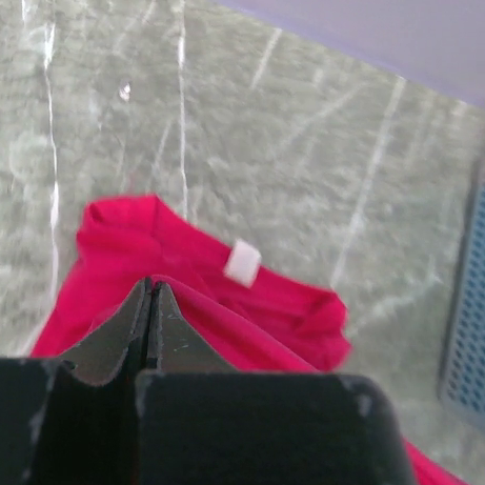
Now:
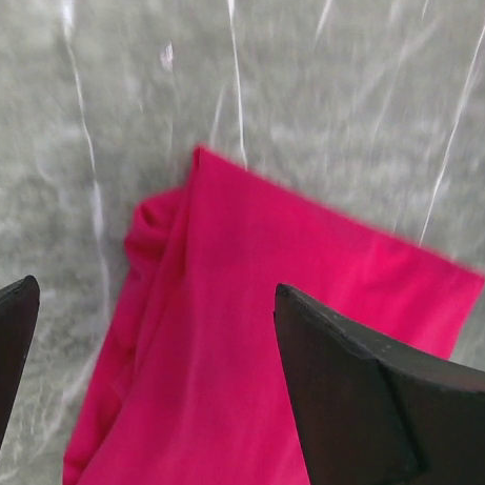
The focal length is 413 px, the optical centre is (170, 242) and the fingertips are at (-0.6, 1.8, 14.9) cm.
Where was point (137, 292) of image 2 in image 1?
[80, 278]
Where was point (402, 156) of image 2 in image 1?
[322, 193]
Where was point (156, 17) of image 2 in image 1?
[119, 60]
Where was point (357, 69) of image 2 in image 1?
[284, 119]
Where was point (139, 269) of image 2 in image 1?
[84, 258]
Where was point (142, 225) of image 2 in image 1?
[90, 222]
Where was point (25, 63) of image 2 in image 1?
[10, 83]
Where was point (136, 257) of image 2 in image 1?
[83, 248]
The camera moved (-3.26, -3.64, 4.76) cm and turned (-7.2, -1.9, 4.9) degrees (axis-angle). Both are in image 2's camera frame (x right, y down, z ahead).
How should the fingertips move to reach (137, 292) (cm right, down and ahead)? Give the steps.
Same point in image 1: (80, 278)
Lens distortion: small
With the camera's turn undone = (80, 278) rotated by (7.2, 1.9, -4.9) degrees = (96, 233)
Parallax in y = 233 − 292 = -59 px
Pixels from centre = 233 − 242 = -9 px
Depth = (focal length × move down − pixels from centre × move ahead) / parallax = (413 × (-3.64) − (-9) × 4.76) / (-59) = (-1503.32 − (-42.84)) / (-59) = -1460.48 / (-59) = 24.8 cm
Right of the camera = (x − centre x) × depth / focal length = (137 − 170) × 24.8 / 413 = -2.0 cm
Down from the camera = (y − centre y) × depth / focal length = (292 − 242) × 24.8 / 413 = 3.0 cm
From the fingertips = (right, down, depth) − fingertips = (-2.0, 3.0, 24.8) − (-0.6, 1.8, 14.9) = (-1.4, 1.2, 9.9) cm
If I closed now, would that point be between the fingertips? no
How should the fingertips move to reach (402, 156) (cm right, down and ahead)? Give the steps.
Same point in image 1: (322, 193)
Lens distortion: small
With the camera's turn undone = (322, 193) rotated by (7.2, 1.9, -4.9) degrees = (335, 124)
Parallax in x = 335 − 402 = -67 px
Pixels from centre = 335 − 170 = 165 px
Depth = (focal length × move right − pixels from centre × move ahead) / parallax = (413 × (-3.26) − 165 × 4.76) / (-67) = (-1346.38 − 785.4) / (-67) = -2131.78 / (-67) = 31.8 cm
Right of the camera ≈ 18.0 cm
Down from the camera ≈ -6.7 cm
From the fingertips = (right, down, depth) − fingertips = (18.0, -6.7, 31.8) − (-0.6, 1.8, 14.9) = (18.6, -8.5, 16.9) cm
If I closed now, would that point be between the fingertips? no
